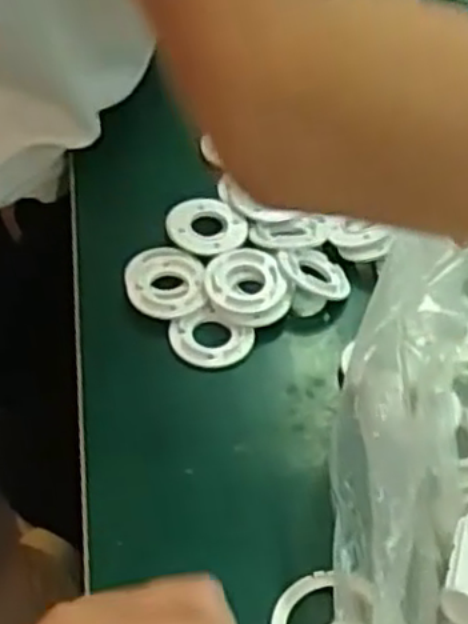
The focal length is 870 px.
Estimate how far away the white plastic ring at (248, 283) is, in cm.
47.1
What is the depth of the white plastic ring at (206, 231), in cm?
50.3
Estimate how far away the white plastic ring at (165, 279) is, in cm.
47.6
